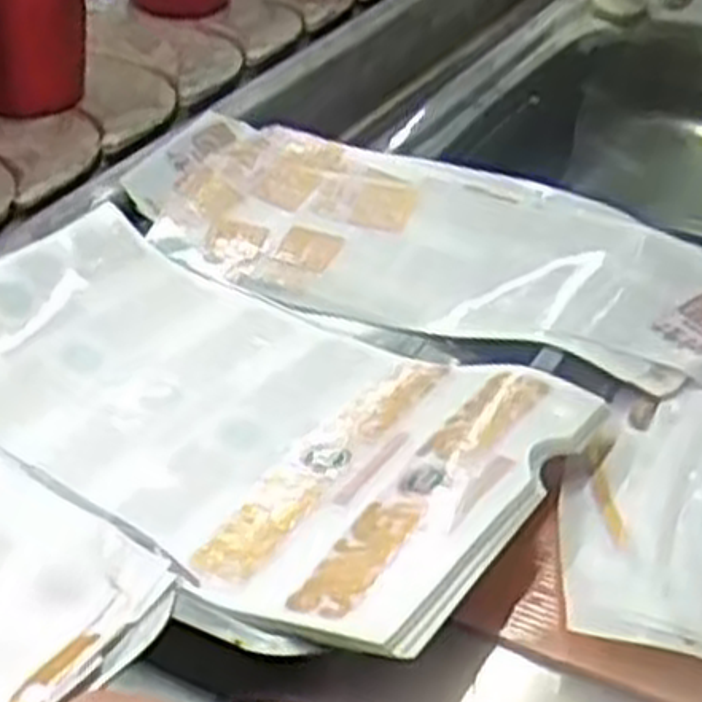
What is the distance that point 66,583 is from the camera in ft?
1.292

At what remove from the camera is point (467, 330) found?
2.018 feet

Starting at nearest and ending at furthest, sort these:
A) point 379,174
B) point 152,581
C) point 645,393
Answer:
point 152,581
point 645,393
point 379,174

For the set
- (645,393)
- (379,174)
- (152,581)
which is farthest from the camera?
(379,174)

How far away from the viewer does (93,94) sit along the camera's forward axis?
0.827 metres

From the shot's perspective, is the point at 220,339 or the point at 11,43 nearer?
the point at 220,339

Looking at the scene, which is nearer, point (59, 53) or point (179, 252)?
point (179, 252)

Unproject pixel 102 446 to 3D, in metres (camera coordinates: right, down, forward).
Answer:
(-0.113, 0.043, 0.543)

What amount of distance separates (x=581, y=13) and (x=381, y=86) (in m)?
0.209

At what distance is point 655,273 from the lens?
0.625 meters

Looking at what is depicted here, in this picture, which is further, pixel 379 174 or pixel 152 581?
pixel 379 174

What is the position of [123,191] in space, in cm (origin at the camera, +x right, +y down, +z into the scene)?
(-12.9, -8.9, 68.5)

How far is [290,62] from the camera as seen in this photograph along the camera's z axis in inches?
34.03

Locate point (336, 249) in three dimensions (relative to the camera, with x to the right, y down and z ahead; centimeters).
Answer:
(-0.8, -5.6, 68.0)

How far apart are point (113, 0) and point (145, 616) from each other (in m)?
0.641

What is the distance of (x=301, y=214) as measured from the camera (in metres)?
0.708

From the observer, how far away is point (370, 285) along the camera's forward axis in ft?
2.161

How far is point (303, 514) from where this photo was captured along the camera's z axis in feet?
1.612

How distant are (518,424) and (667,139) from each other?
1.693ft

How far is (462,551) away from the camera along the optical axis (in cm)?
45.2

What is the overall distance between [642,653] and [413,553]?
90mm

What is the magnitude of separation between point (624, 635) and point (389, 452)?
0.420ft

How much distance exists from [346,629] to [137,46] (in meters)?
0.585
